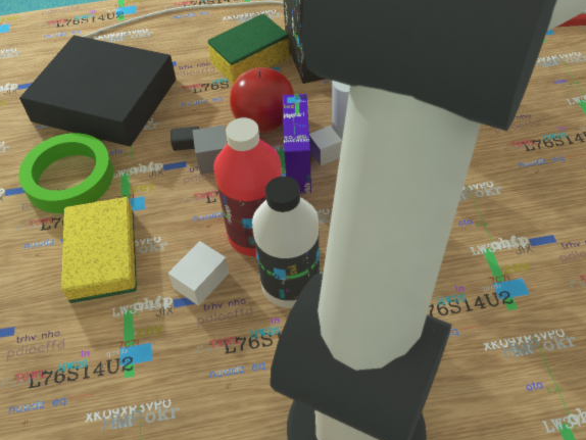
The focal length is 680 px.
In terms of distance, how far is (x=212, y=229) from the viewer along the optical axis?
75.3cm

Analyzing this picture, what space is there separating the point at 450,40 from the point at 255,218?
36.4cm

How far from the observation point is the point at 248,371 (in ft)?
2.14

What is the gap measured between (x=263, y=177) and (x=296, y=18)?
0.923ft

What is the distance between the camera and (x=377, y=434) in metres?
0.44

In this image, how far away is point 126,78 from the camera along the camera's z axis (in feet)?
2.78

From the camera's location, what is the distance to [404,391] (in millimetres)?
421

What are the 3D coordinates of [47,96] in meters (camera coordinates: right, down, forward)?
(-0.306, -0.154, 0.833)

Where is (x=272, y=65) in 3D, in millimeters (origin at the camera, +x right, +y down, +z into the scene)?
(-28, -209, 912)

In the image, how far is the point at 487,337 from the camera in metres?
0.66

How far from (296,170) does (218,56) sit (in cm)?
23.5

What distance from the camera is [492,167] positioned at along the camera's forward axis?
78.9 centimetres

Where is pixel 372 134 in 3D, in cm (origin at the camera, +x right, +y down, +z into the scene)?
(3.9, -4.2, 33.1)

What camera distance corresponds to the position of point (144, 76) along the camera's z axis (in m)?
0.85

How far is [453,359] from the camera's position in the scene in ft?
2.13

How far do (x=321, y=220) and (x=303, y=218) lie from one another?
154 mm
